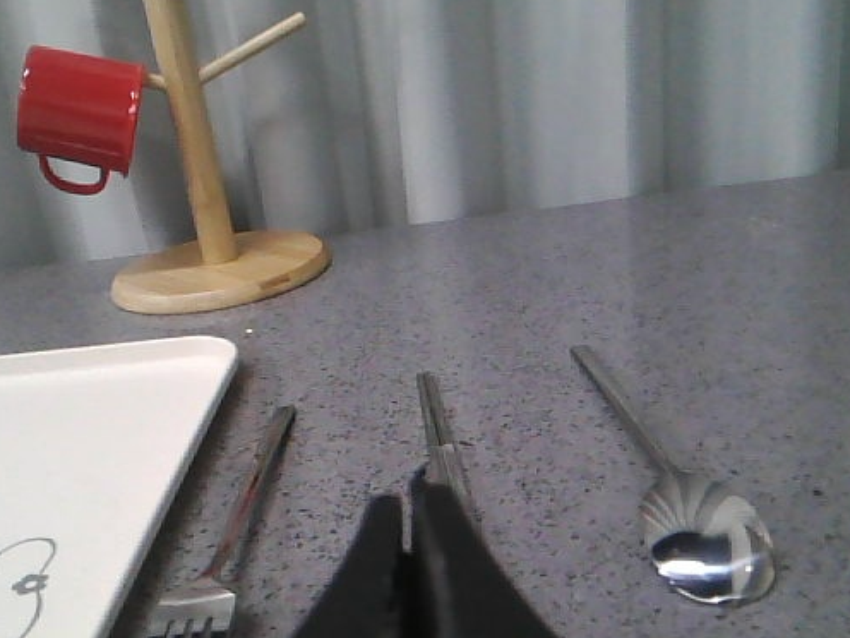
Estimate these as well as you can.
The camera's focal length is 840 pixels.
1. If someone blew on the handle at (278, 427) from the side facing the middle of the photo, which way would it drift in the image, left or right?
left
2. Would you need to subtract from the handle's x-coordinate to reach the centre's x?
no
